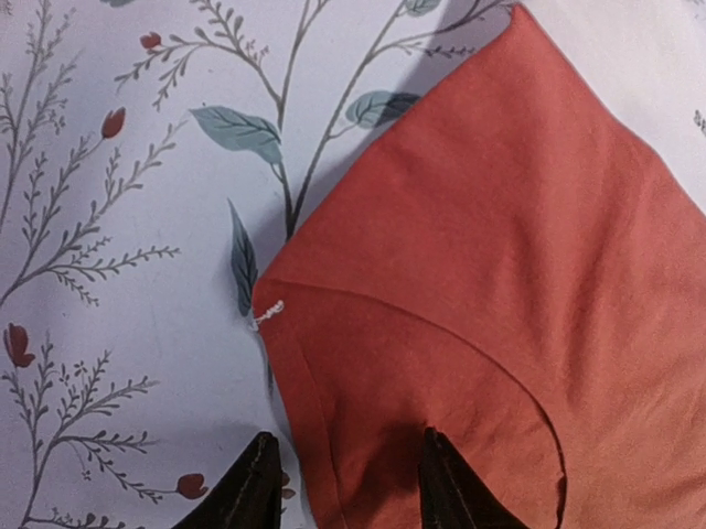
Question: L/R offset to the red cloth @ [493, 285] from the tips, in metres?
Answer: right by 0.038 metres

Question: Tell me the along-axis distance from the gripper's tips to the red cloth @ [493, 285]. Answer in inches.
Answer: 0.8 inches

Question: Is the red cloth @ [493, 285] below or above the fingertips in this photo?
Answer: above

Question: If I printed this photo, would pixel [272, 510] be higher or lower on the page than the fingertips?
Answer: lower

